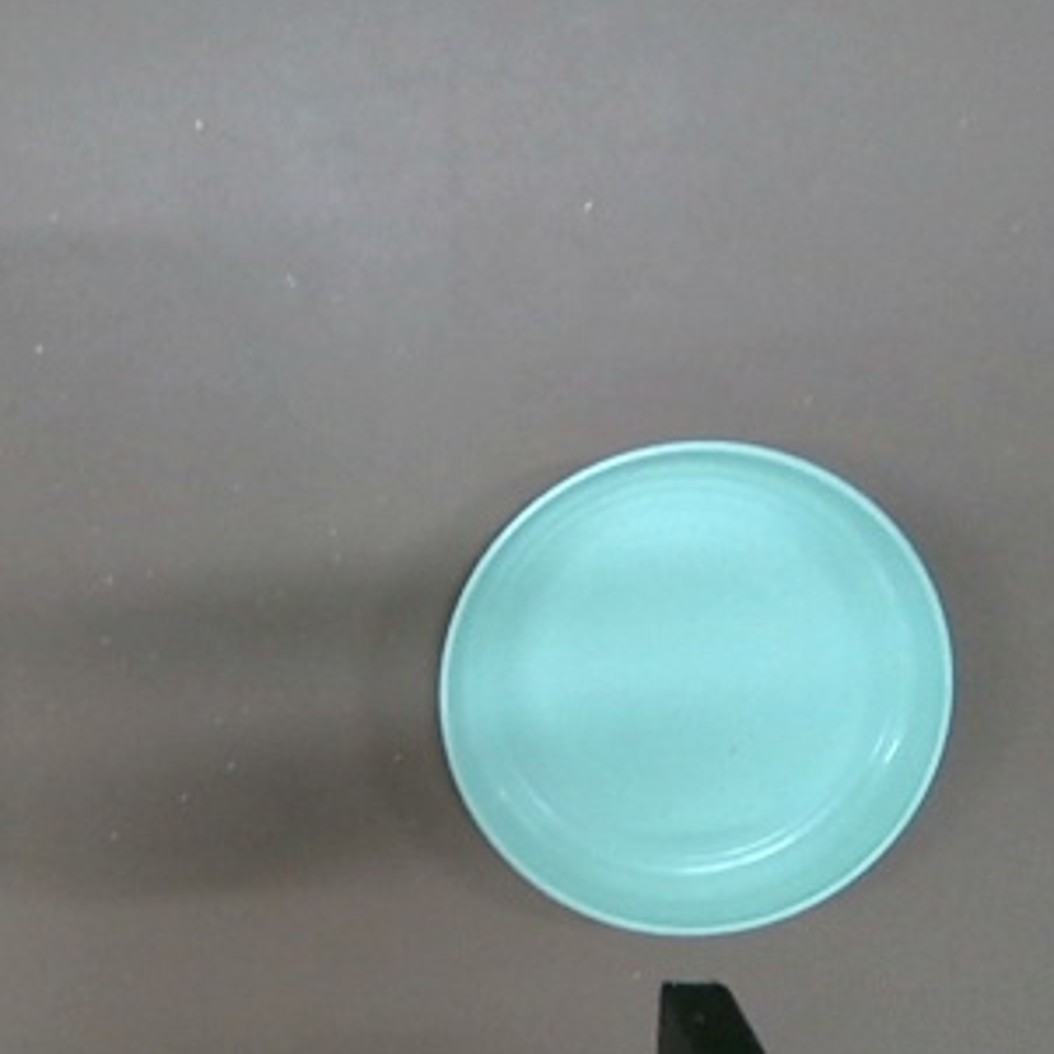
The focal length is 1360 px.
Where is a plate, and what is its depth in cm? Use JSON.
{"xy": [698, 656], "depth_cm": 54.7}
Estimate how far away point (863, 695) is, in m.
0.543
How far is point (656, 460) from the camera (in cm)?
52.4
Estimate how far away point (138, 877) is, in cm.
57.6
